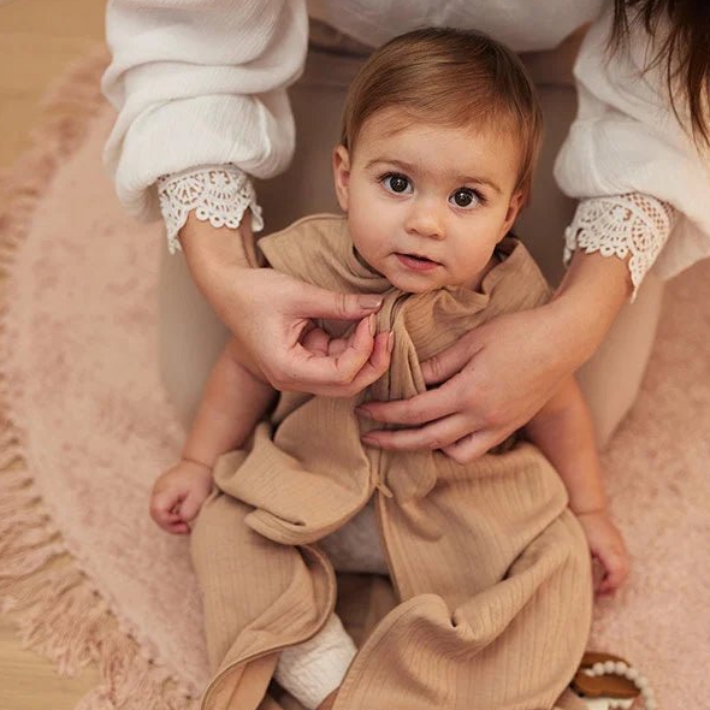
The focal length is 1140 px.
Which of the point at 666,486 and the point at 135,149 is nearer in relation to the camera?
the point at 135,149

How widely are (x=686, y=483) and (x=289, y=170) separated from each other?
519 mm

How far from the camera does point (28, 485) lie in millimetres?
1134

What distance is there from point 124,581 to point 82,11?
913mm

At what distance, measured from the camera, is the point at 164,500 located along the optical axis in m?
1.05

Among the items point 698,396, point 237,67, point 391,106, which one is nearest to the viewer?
point 391,106

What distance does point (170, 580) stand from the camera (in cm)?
107

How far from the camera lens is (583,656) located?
1.00 m

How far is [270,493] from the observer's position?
969 millimetres

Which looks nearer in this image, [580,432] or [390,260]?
[390,260]

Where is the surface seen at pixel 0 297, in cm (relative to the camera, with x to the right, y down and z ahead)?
(-40, -6, 129)

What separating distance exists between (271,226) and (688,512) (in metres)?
0.51

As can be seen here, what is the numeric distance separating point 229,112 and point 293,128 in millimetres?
84

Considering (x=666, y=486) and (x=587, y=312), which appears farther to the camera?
(x=666, y=486)

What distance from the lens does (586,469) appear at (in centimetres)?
107

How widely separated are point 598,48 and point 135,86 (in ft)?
1.38

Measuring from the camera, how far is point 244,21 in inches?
38.9

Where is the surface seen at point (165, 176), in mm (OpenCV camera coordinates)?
(-164, -154, 985)

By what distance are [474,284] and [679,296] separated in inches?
19.4

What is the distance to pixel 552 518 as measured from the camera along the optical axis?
39.3 inches

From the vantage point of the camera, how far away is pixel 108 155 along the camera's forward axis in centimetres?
105

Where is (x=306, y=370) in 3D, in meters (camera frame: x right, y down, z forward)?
(-0.04, 0.01, 0.87)

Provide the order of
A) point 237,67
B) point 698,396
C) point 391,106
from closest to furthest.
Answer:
point 391,106
point 237,67
point 698,396
